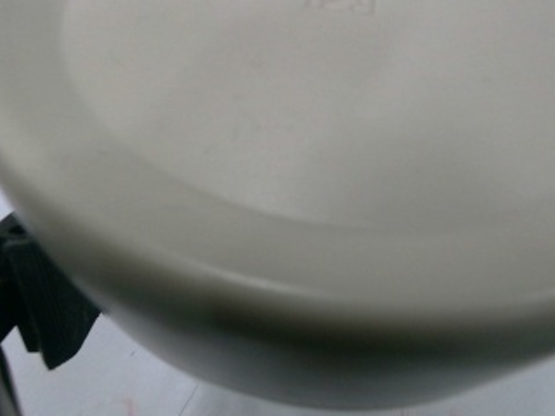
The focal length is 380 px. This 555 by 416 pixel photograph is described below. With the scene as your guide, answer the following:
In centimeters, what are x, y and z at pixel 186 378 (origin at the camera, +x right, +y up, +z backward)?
(-4.4, -8.3, -18.3)

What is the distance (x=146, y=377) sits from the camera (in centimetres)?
18.2

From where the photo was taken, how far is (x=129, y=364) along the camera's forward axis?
0.185m

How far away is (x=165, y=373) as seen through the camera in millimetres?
183

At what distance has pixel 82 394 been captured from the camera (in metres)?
0.177

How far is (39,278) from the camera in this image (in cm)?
7.1

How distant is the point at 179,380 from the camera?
0.597ft

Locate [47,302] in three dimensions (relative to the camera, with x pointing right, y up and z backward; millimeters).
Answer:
(-45, -18, -73)

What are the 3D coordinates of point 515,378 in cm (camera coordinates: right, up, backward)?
(12.1, -8.7, -19.0)

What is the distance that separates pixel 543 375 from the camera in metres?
0.191

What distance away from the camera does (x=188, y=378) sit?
18.3cm

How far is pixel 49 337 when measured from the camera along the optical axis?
7.4cm
